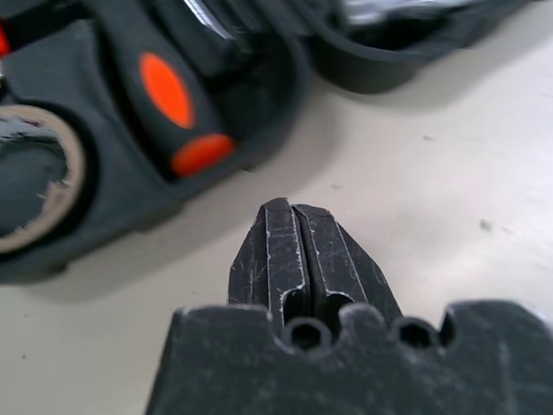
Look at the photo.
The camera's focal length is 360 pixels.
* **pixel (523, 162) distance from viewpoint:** 5.8 inches.
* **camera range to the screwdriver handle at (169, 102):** 4.9 inches.
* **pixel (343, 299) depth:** 2.5 inches.
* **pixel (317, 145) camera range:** 5.8 inches.
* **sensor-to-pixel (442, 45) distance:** 5.2 inches.
